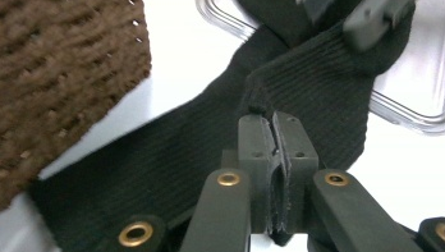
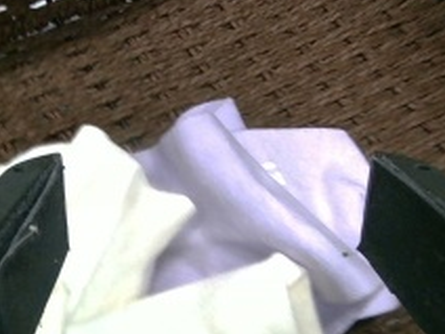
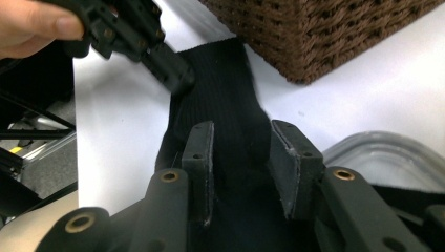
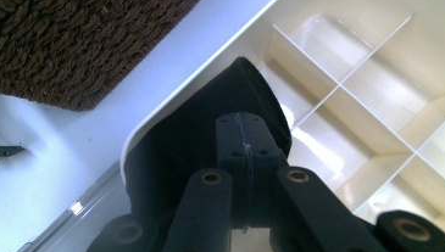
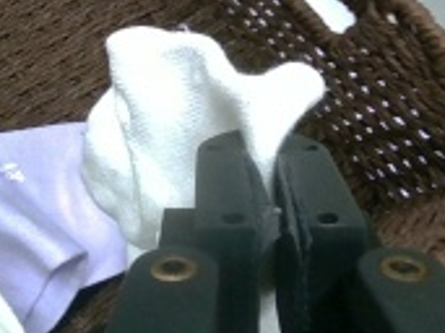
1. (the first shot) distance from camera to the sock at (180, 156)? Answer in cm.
12.6 centimeters
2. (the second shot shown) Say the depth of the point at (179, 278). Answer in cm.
17.3 centimeters
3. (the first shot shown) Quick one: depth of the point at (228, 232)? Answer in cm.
5.3 centimeters
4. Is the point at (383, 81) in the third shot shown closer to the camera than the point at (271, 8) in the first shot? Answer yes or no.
Yes
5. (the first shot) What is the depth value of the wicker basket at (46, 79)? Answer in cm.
10.8 centimeters
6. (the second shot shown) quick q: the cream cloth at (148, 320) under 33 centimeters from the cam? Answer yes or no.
Yes
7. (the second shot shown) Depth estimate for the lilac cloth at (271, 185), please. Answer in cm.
16.5 centimeters
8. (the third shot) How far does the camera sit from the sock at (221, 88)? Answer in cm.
18.4 centimeters
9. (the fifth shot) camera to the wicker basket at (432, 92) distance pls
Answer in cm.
23.6 centimeters
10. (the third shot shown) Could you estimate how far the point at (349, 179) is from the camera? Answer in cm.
6.6 centimeters
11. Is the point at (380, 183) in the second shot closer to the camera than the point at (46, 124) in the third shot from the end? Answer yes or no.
Yes
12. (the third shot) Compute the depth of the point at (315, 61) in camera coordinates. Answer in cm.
16.2 centimeters
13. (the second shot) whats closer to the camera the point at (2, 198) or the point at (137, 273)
The point at (2, 198)
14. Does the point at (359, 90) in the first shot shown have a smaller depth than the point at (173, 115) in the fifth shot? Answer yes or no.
No
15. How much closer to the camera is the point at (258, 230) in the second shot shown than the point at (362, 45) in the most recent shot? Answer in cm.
9.3 centimeters
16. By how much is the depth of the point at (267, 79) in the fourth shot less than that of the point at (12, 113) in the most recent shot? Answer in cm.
6.6 centimeters
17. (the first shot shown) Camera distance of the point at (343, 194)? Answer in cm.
6.4 centimeters
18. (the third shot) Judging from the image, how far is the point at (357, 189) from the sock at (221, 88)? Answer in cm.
13.7 centimeters
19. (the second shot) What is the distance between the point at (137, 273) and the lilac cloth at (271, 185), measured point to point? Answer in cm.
5.6 centimeters
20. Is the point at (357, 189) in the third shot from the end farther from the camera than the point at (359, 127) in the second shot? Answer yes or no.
No
